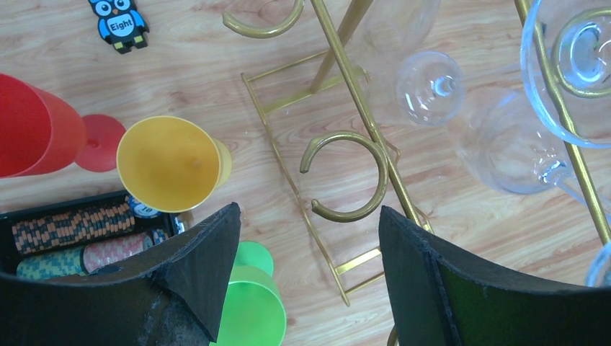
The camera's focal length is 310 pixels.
Suppose the image is cut down the middle and the two halves trade places. Would the red cup then sit in the left-hand half?
[1] no
[2] yes

1

Is 'go right' good advice for getting the gripper to the red cup, judging by the camera view?
[1] yes
[2] no

2

